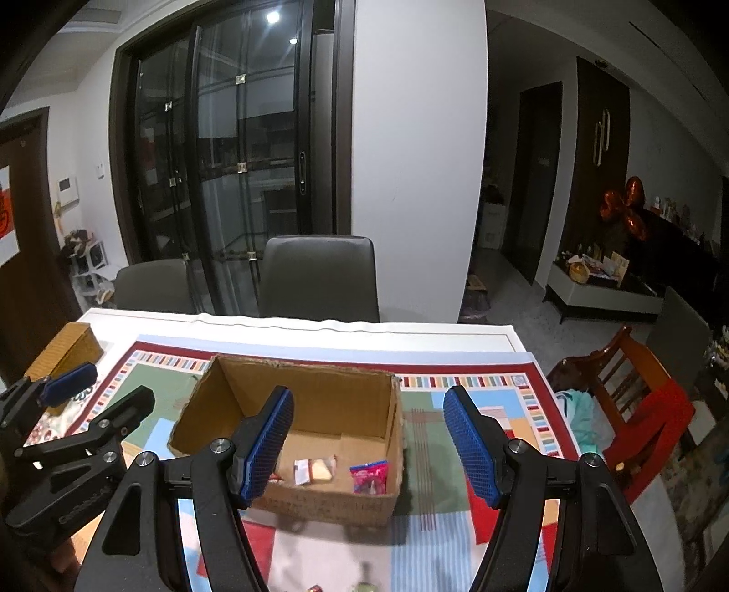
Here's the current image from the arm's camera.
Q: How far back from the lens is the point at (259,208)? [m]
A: 1.326m.
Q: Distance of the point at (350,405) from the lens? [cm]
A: 34.1cm.
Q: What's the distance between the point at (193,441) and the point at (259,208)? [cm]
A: 133.7cm.
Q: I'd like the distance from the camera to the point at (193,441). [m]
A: 0.249m.
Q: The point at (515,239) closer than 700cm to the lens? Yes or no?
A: Yes.
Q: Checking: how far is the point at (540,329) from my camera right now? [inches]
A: 72.4in.
